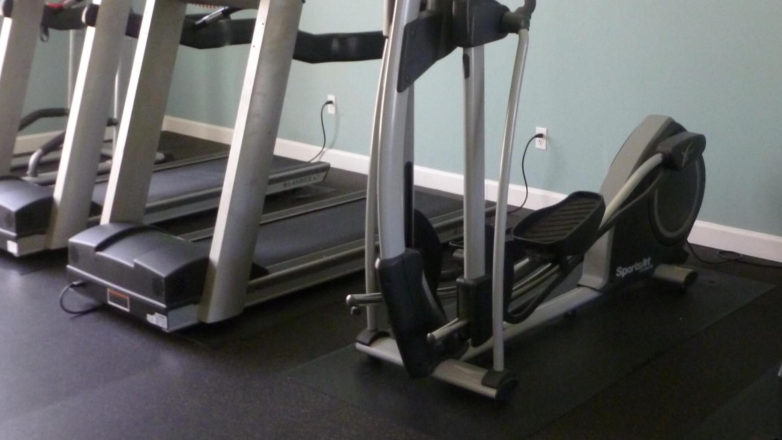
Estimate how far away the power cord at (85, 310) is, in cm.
387.3
